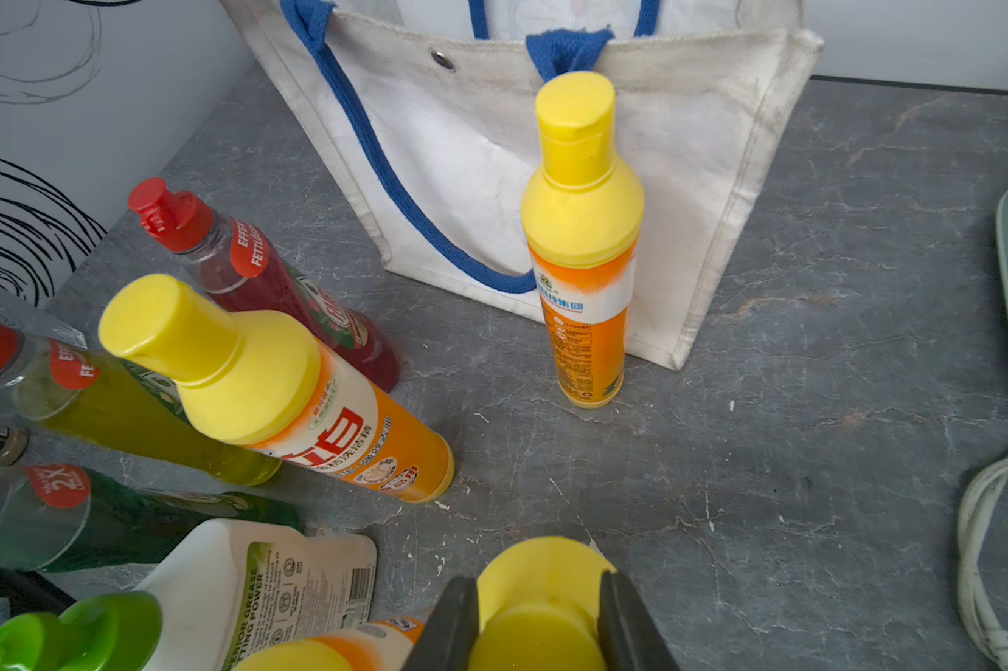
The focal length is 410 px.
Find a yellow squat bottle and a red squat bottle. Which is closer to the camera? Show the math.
Yellow squat bottle: at (583, 206), depth ≈ 15.8 cm
Red squat bottle: at (230, 256), depth ≈ 23.5 cm
Compare the depths: 15.8 < 23.5
Answer: yellow squat bottle
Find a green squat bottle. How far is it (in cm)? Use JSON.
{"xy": [59, 518], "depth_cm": 19.6}
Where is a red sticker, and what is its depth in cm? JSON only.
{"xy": [59, 482], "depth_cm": 20.1}
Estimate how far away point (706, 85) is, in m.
0.164
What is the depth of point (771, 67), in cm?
14.7
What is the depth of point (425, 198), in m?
0.311
